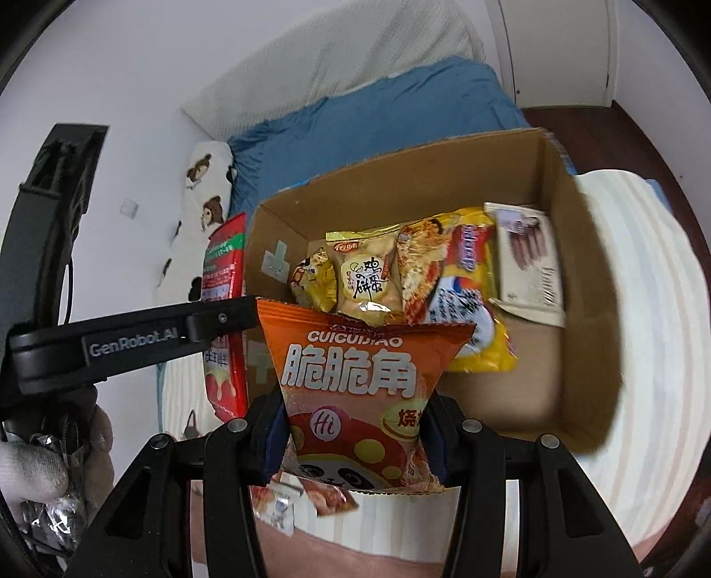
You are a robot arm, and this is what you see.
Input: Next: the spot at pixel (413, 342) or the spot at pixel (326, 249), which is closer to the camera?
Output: the spot at pixel (413, 342)
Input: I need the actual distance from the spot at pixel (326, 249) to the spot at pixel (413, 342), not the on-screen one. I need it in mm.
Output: roughly 228mm
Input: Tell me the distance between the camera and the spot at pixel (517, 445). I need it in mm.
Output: roughly 65mm
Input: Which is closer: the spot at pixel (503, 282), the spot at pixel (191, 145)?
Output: the spot at pixel (503, 282)
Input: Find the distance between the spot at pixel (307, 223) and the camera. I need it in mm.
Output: roughly 329mm
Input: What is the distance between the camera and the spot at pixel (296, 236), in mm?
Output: roughly 353mm
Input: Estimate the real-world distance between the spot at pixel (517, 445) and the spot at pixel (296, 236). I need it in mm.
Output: roughly 341mm
